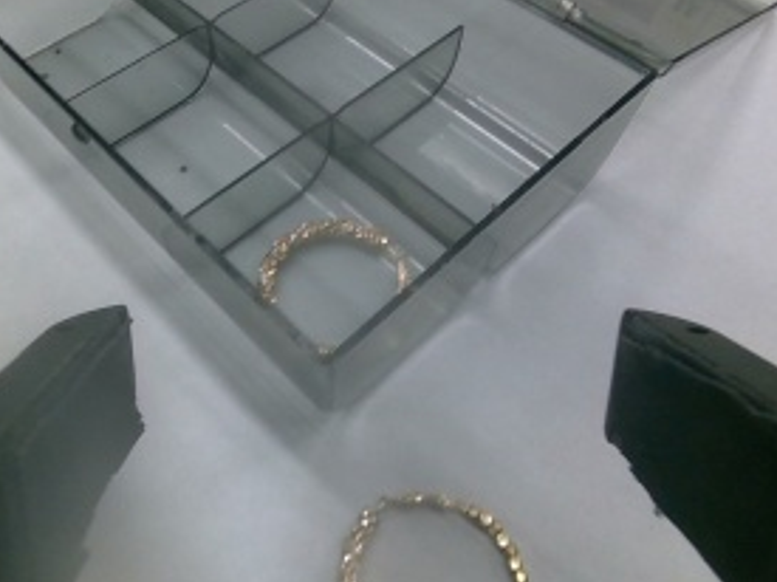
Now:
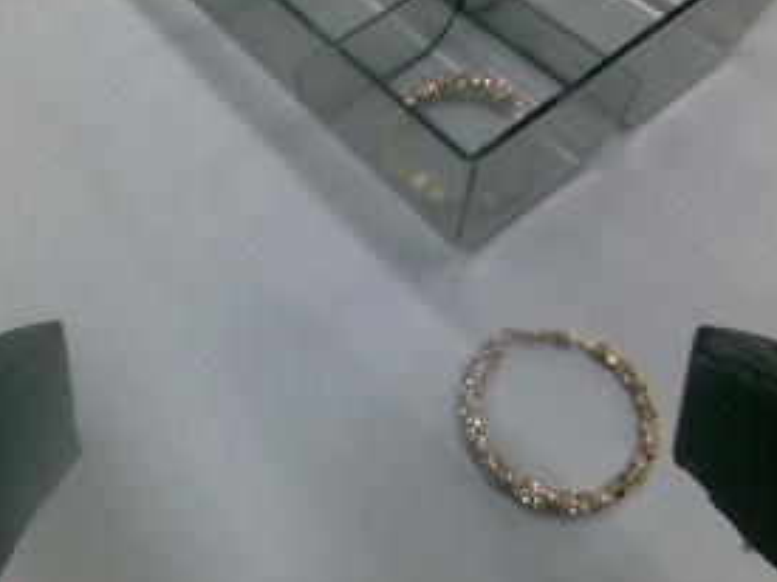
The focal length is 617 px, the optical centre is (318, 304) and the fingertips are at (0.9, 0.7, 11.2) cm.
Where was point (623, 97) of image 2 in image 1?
[481, 259]
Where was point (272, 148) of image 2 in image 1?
[148, 300]
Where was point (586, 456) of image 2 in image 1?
out of view
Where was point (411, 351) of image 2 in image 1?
[289, 524]
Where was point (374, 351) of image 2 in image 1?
[252, 526]
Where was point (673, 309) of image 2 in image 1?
[542, 459]
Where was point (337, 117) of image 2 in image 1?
[203, 275]
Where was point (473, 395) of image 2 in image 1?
[351, 570]
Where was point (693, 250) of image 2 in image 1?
[558, 395]
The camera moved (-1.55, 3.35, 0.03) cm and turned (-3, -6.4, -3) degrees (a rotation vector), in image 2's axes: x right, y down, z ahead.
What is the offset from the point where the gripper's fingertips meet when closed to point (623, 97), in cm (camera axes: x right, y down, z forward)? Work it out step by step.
Match in image 1: (481, 259)
Lens distortion: small
With the camera's turn undone = (481, 259) rotated by (3, 6.4, 3) degrees = (561, 235)
Parallax in y = 235 - 97 = 138 px
Pixels from centre = 235 - 304 = -69 px
Depth = (focal length × move down - pixels from centre × move ahead) / parallax = (617 × 3.35 - (-69) × 0.03) / 138 = (2066.95 - (-2.07)) / 138 = 2069.02 / 138 = 15.0 cm
Right of the camera = (x - centre x) × depth / focal length = (623 - 318) × 15.0 / 617 = 7.4 cm
Down from the camera = (y - centre y) × depth / focal length = (97 - 304) × 15.0 / 617 = -5.0 cm
Offset = (right, down, depth) - fingertips = (7.4, -5.0, 15.0) - (0.9, 0.7, 11.2) = (6.5, -5.7, 3.8) cm
Would the fingertips close on that exact spot? no
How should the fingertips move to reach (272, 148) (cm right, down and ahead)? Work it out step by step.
Match in image 1: (148, 300)
Lens distortion: small
With the camera's turn undone = (148, 300) rotated by (3, 6.4, 3) degrees = (221, 261)
Parallax in y = 261 - 148 = 113 px
Pixels from centre = 261 - 304 = -43 px
Depth = (focal length × move down - pixels from centre × move ahead) / parallax = (617 × 3.35 - (-43) × 0.03) / 113 = (2066.95 - (-1.29)) / 113 = 2068.24 / 113 = 18.3 cm
Right of the camera = (x - centre x) × depth / focal length = (272 - 318) × 18.3 / 617 = -1.4 cm
Down from the camera = (y - centre y) × depth / focal length = (148 - 304) × 18.3 / 617 = -4.6 cm
Offset = (right, down, depth) - fingertips = (-1.4, -4.6, 18.3) - (0.9, 0.7, 11.2) = (-2.3, -5.3, 7.1) cm
Would the fingertips close on that exact spot? no
